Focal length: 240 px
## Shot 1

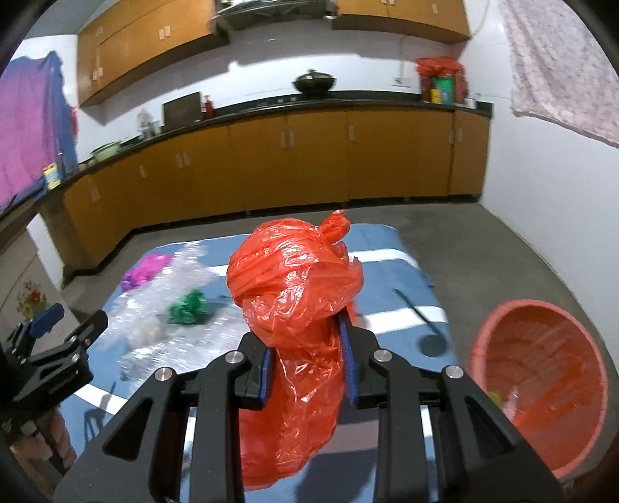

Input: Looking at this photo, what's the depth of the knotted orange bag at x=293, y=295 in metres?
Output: ~0.096 m
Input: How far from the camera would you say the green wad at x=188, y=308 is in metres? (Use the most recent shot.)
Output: ~0.272 m
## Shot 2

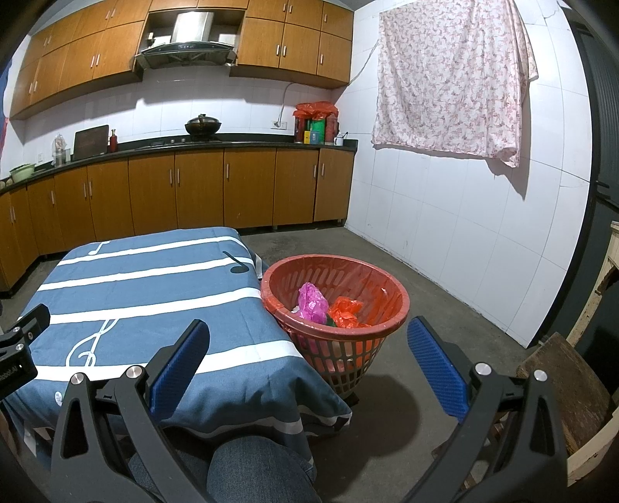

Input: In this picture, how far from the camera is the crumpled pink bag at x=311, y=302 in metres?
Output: ~0.408 m
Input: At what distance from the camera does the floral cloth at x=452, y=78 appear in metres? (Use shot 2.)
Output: ~0.967 m
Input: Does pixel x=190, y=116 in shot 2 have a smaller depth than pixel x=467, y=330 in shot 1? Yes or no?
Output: no
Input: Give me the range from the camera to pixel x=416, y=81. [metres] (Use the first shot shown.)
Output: ~1.532 m
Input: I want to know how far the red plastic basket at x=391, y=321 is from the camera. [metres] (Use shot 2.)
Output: ~0.347 m
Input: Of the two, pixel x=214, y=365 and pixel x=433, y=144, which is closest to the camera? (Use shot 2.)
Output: pixel x=214, y=365
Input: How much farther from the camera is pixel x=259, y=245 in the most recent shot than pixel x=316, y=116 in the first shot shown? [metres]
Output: 0.491 m
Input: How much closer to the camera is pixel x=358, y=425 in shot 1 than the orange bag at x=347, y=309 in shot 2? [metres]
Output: 0.301 m
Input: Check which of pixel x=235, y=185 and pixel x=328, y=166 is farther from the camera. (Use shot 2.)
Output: pixel x=328, y=166
